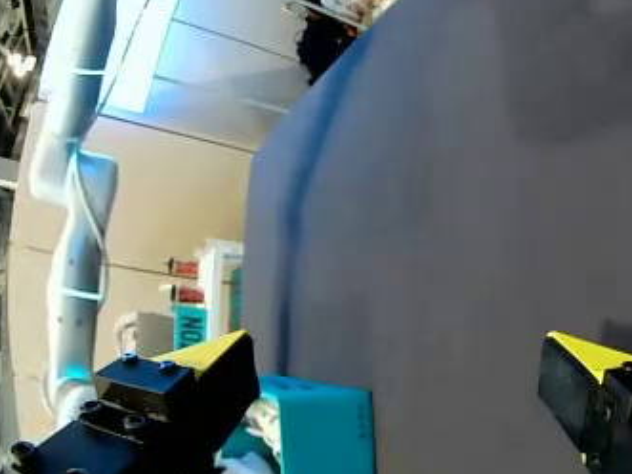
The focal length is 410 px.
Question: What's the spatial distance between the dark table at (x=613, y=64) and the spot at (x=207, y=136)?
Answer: 234.0 centimeters.

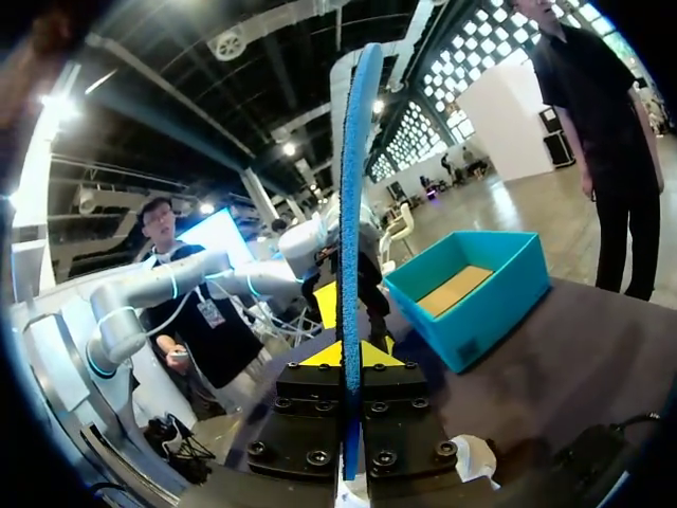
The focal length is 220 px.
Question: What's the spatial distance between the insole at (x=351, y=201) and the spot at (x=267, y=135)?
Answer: 750.9 centimeters.

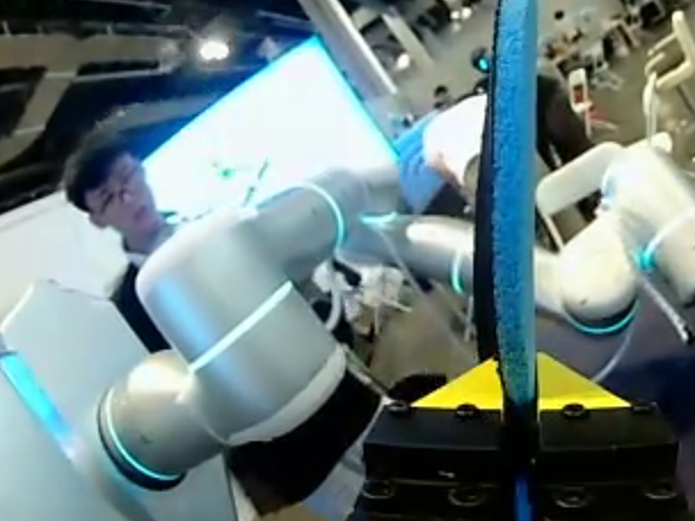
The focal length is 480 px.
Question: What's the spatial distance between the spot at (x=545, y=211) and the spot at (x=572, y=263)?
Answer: 151.9 centimeters.

